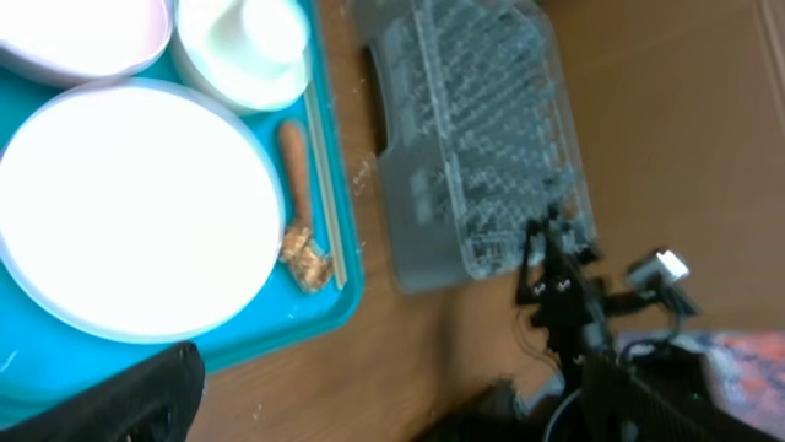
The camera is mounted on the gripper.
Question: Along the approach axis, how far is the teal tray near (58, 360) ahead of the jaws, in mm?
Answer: 109 mm

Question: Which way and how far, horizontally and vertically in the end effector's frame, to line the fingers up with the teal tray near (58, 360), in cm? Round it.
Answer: 21 cm to the left / 11 cm down

